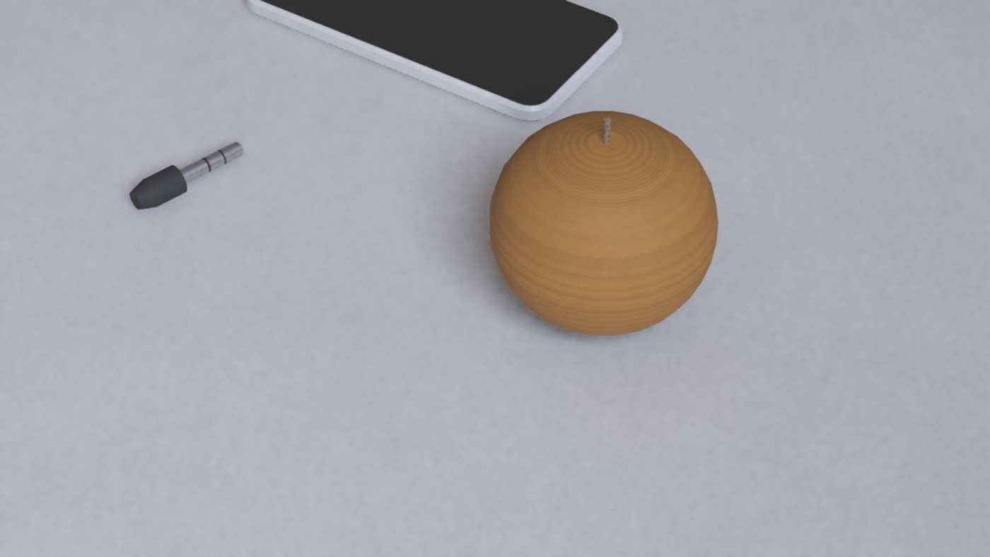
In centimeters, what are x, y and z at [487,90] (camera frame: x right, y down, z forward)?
(-0.3, -7.9, 82.7)

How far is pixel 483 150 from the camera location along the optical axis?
81.2 centimetres

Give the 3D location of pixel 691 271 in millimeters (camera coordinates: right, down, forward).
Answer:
(70, -3, 699)

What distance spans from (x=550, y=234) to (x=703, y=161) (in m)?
0.14

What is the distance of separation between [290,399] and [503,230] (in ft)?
0.32

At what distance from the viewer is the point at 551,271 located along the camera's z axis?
2.261ft

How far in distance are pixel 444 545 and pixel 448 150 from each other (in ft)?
0.68

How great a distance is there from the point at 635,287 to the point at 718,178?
0.13 meters

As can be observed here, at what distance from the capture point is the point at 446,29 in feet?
2.82

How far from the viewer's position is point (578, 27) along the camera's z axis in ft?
2.82

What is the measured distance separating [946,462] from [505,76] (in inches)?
10.20

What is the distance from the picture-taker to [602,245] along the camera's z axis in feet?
2.23

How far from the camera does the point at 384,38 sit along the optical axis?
33.62 inches

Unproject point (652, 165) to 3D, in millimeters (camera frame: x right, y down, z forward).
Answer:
(55, -39, 690)

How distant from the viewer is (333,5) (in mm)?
872

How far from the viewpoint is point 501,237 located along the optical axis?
70.3 cm

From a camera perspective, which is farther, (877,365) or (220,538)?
(877,365)

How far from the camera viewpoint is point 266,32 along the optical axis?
872mm

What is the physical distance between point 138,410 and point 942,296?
11.92 inches

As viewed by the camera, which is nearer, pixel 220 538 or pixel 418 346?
pixel 220 538
